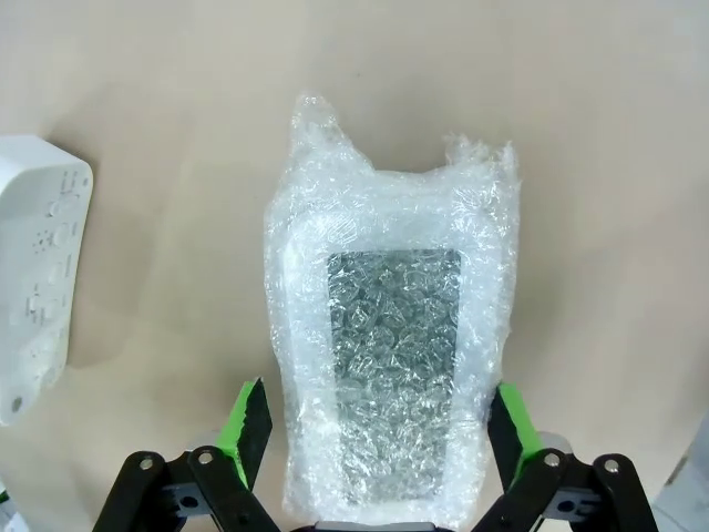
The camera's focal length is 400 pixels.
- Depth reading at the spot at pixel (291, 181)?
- 11.7 cm
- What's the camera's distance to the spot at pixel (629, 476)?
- 7.6 cm
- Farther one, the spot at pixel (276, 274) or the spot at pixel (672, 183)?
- the spot at pixel (672, 183)
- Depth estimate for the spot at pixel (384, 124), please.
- 15.5 cm
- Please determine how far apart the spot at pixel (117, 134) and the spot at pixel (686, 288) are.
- 30.7 cm
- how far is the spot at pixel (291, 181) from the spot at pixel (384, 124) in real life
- 5.9 cm
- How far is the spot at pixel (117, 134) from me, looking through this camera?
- 15.7 cm
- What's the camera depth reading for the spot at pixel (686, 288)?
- 17.1 cm
